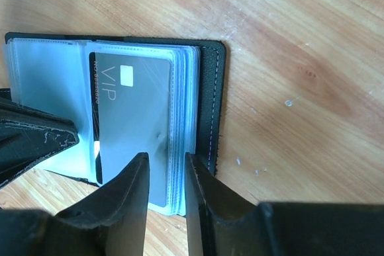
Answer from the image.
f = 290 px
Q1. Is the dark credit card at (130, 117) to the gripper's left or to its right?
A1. left

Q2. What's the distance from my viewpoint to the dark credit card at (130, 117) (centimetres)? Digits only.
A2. 15.9

